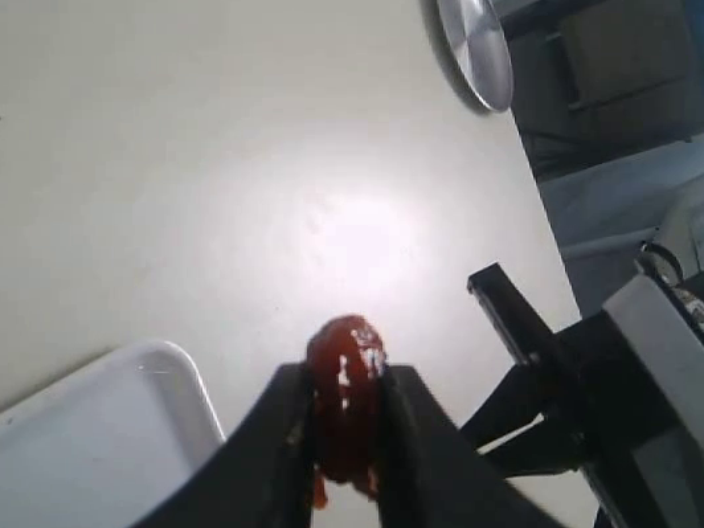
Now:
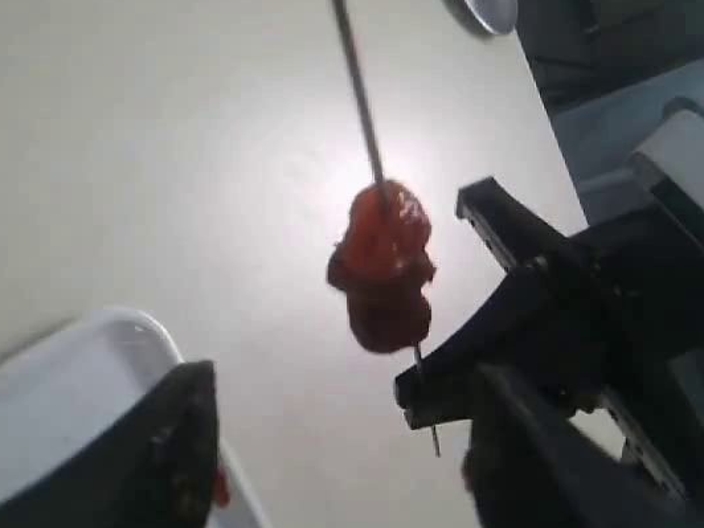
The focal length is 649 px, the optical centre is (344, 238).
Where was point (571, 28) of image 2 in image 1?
[556, 103]
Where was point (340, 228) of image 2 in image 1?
[347, 277]
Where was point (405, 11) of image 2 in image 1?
[411, 84]
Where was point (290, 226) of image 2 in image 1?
[302, 276]
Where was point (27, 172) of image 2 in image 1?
[80, 213]
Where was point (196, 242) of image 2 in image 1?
[219, 286]
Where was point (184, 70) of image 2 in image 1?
[218, 128]
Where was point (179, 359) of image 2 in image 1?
[199, 393]
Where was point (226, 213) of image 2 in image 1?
[247, 260]
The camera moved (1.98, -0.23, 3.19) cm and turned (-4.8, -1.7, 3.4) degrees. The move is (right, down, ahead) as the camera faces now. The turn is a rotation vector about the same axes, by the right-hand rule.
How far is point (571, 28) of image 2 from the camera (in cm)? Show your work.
Match in image 1: (556, 103)
Lens distortion: small
Without the rotation = (556, 103) rotated by (4.8, 1.7, -3.4) degrees = (572, 30)
Shift in y = 30 - 28 = 2 px, too small to triangulate
Depth ~ 289.3 cm
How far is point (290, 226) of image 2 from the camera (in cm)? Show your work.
Match in image 1: (302, 276)
Lens distortion: small
Without the rotation = (302, 276) rotated by (4.8, 1.7, -3.4) degrees = (322, 223)
Shift in x = 322 - 290 = 32 px
Pixels from centre = 322 - 344 = -22 px
Depth = (focal length * move right - pixels from centre * move ahead) / shift = (649 * 1.98 - (-22) * 3.19) / 32 = (1285.02 - (-70.18)) / 32 = 1355.2 / 32 = 42.4 cm
